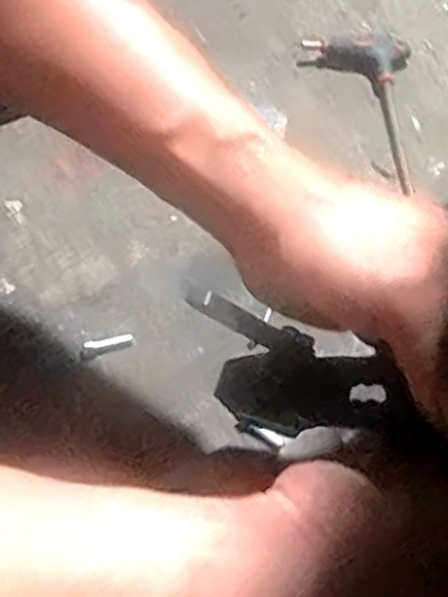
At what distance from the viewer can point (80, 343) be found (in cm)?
42.7

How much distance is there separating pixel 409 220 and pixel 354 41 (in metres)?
0.31

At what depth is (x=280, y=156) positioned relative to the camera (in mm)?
262

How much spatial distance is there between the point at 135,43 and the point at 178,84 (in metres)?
0.02

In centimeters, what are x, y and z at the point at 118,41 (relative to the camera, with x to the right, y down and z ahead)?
(-3.9, -9.6, 26.9)

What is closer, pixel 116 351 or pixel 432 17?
pixel 116 351

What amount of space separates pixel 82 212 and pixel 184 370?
0.13 m

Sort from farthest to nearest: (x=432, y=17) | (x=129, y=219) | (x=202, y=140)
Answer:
(x=432, y=17), (x=129, y=219), (x=202, y=140)

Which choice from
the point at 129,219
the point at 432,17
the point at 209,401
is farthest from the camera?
the point at 432,17

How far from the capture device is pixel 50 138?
48.9 centimetres

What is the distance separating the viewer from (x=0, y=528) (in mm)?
236

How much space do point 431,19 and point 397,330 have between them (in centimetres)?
38.8

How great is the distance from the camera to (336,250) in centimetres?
25.1

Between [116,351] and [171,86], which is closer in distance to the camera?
[171,86]

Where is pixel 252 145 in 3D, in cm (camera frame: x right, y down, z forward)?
(1.1, -5.7, 26.4)

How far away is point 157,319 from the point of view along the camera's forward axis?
0.43m

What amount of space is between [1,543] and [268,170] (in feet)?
0.49

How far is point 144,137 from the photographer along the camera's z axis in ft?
0.89

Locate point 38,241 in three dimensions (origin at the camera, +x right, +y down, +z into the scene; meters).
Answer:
(-0.113, -0.036, 0.455)

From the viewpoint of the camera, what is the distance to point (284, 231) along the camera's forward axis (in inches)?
10.15

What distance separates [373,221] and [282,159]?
0.04 meters

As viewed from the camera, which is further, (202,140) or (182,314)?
(182,314)

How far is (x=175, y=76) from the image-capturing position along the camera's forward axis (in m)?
0.27
